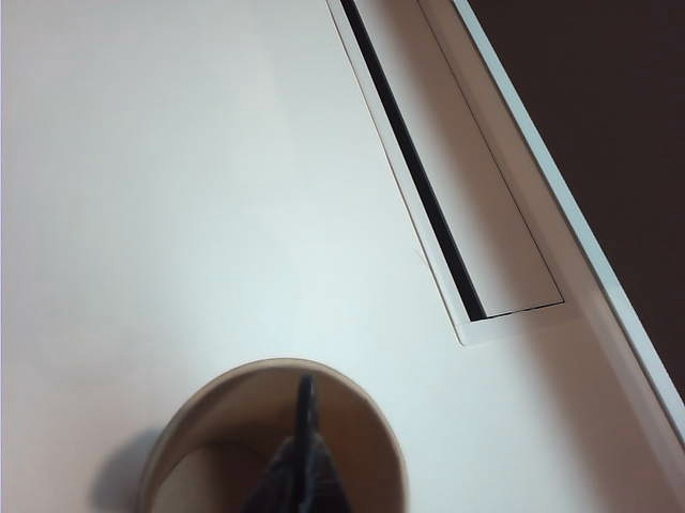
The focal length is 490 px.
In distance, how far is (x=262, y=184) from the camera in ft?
0.957

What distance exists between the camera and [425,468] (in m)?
0.250

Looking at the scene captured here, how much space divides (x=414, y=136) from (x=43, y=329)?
275 millimetres

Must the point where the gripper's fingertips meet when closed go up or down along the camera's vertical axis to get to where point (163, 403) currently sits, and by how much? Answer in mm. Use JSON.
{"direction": "down", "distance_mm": 27}

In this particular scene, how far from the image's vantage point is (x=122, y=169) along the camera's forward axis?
10.13 inches

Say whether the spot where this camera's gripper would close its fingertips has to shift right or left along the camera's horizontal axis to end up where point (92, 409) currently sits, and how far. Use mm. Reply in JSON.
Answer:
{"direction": "left", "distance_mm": 96}

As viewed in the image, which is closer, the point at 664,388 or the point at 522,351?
the point at 522,351

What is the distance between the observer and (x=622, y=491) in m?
0.296

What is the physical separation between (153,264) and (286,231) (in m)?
0.076

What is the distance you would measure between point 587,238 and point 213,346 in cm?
31.7

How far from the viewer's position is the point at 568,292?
14.29 inches

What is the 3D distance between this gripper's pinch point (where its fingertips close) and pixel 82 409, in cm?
14.5

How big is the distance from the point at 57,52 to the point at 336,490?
29.5 cm

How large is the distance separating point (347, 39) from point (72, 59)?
0.206m

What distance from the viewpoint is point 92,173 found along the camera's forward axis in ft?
0.818

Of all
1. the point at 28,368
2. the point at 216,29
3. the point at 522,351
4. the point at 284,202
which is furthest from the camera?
the point at 216,29

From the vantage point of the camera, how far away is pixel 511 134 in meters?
0.432

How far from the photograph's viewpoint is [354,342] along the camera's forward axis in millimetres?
267

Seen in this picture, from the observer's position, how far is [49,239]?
225 mm

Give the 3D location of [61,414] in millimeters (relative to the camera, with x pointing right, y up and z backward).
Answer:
(-115, -64, -195)

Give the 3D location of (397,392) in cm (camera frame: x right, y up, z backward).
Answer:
(2.6, -7.5, -26.3)

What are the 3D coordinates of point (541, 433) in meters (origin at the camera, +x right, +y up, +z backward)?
(0.114, -0.106, -0.291)

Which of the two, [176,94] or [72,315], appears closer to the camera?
[72,315]

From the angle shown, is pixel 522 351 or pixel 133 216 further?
pixel 522 351

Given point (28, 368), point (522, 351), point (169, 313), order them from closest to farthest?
1. point (28, 368)
2. point (169, 313)
3. point (522, 351)

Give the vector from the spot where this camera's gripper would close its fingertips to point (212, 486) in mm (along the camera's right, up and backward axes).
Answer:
(-47, -58, -105)

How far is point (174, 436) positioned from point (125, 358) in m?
0.096
